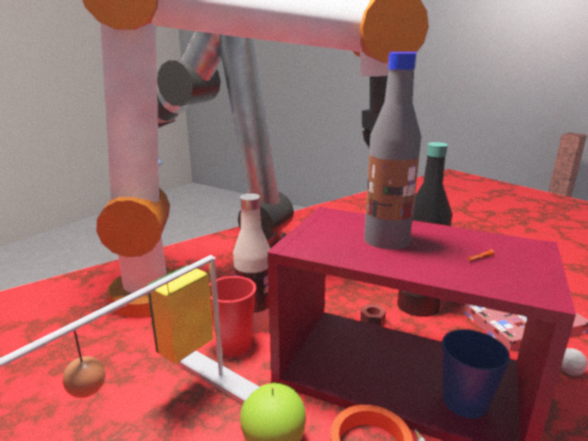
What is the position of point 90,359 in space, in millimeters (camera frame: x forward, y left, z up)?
(436, 205, -140)

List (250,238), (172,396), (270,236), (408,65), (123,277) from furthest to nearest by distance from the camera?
(270,236)
(123,277)
(250,238)
(172,396)
(408,65)

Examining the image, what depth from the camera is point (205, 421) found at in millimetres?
556

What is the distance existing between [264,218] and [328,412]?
1.454ft

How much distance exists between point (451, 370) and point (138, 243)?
51.4 cm

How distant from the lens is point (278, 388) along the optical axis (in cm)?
51.3

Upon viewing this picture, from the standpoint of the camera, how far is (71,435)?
0.54 meters

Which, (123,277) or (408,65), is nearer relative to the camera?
(408,65)

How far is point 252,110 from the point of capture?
2.848ft

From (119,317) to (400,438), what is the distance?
510 mm

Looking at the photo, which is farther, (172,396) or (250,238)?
(250,238)

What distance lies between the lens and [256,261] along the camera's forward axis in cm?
67.8

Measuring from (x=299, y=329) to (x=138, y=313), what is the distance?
0.30 meters

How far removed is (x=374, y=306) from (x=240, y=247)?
0.869ft

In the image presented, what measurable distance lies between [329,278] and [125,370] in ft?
1.39

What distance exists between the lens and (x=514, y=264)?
0.51 metres

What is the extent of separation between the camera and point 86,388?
0.42 m

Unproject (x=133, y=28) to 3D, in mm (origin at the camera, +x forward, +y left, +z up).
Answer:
(606, 224, 269)

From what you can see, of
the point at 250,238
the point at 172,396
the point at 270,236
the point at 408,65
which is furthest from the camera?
the point at 270,236

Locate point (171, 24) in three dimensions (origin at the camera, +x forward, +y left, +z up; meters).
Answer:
(0.644, 0.182, 0.292)

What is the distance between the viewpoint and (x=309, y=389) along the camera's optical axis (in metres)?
0.59

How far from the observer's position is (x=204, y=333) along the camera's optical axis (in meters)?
0.57
